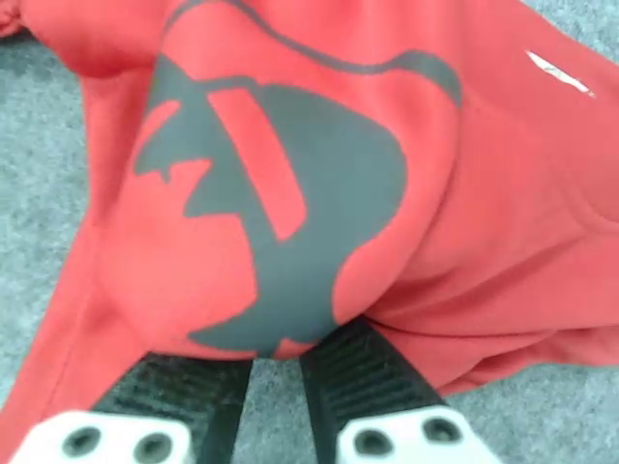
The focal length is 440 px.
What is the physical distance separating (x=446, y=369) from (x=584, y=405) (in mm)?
71

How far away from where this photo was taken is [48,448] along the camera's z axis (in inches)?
2.73

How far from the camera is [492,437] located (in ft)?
0.48

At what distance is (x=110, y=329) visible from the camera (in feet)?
0.38

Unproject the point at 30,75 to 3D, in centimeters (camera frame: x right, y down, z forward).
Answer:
(-8.0, -4.4, 12.8)

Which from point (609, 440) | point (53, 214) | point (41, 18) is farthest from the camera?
point (609, 440)

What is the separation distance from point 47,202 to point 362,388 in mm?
102

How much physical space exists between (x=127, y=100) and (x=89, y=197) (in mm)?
31

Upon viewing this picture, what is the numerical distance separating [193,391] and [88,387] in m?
0.05

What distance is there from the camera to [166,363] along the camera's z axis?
0.299ft

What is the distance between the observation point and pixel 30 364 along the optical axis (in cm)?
11.9

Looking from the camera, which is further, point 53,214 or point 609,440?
point 609,440

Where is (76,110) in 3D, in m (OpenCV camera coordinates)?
(-0.067, -0.034, 0.130)

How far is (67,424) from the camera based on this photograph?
2.89 inches

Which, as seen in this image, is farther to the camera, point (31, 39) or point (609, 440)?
point (609, 440)

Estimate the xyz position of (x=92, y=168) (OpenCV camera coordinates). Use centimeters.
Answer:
(-5.9, -1.6, 12.2)

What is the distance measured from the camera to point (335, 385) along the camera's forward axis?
0.291 ft

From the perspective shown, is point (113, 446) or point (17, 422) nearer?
point (113, 446)

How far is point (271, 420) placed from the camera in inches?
5.30

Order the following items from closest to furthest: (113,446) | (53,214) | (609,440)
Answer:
(113,446), (53,214), (609,440)

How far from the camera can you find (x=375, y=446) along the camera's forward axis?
75 mm

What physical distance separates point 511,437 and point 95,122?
0.536 ft
